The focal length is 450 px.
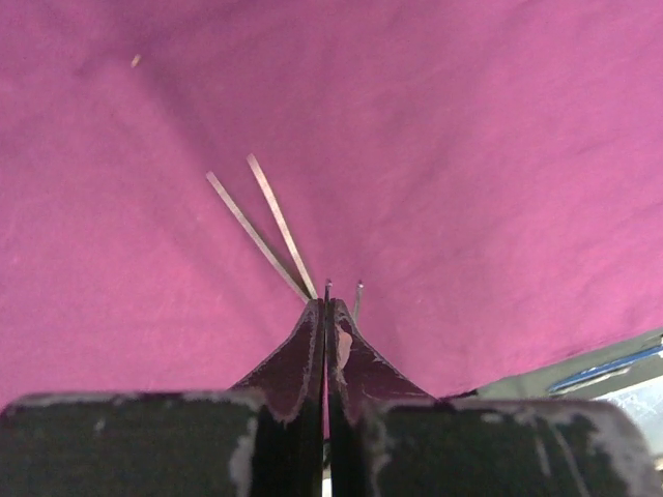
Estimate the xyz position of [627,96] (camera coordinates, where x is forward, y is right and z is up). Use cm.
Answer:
(18.6, 12.4, 6.4)

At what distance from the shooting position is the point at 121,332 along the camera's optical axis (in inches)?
8.99

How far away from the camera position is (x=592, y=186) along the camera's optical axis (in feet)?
0.72

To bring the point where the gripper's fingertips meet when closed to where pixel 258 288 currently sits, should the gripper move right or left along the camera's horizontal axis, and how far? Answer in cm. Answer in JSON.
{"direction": "left", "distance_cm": 3.5}

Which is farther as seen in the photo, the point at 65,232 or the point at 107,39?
the point at 65,232

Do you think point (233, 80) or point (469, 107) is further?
point (469, 107)

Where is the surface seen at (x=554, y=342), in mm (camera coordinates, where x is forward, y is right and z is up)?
(320, 161, -68)

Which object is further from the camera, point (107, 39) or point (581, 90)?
point (581, 90)

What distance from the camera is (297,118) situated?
16.6 centimetres

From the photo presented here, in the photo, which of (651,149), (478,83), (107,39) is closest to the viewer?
(107,39)

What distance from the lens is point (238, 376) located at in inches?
10.82

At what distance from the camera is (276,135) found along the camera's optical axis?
0.553 feet

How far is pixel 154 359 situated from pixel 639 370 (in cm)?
38.9

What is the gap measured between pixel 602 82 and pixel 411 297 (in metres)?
0.14

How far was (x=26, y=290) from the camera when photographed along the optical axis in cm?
19.8

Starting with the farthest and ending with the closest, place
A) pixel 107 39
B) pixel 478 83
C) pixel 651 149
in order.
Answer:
pixel 651 149
pixel 478 83
pixel 107 39

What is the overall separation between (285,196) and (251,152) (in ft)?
0.08

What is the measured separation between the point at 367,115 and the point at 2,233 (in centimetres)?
15.0

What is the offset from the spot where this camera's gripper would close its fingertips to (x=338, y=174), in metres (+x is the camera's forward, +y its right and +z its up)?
(0.037, 0.004, 0.050)

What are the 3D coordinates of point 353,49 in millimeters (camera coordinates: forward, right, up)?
(152, 8, 68)

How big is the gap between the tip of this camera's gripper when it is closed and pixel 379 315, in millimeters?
115

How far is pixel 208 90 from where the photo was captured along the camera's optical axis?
6.00 inches

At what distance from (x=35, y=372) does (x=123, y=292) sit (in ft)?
0.27

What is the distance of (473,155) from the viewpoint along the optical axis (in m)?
0.19

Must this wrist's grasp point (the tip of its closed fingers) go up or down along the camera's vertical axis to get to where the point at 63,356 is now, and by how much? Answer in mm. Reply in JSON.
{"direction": "down", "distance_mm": 38}

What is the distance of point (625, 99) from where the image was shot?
7.37 inches

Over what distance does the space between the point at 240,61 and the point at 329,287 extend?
4.75 inches
